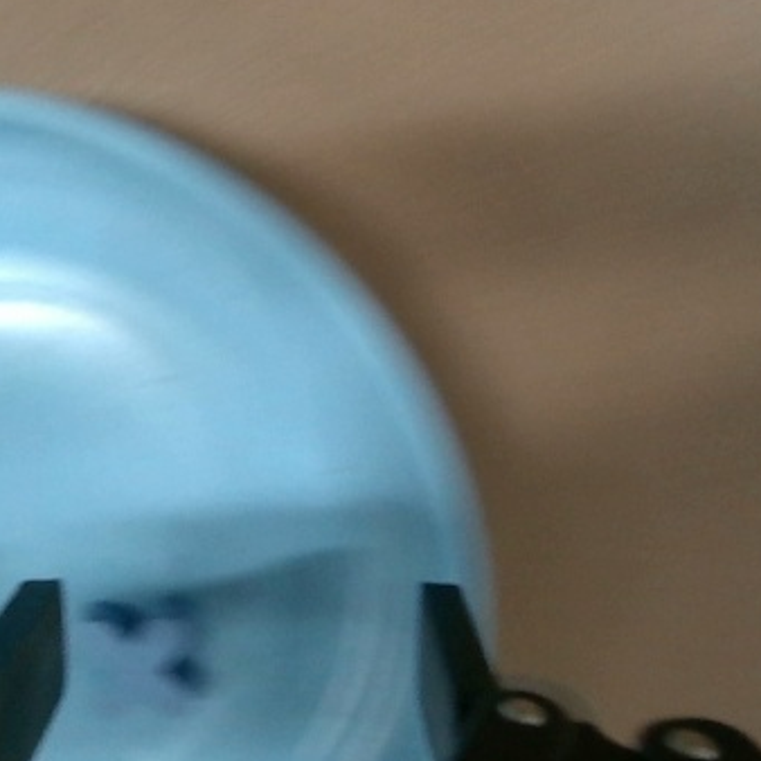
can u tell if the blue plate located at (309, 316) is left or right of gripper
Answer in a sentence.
For alignment with the blue plate located at (309, 316), the direction of travel is right.
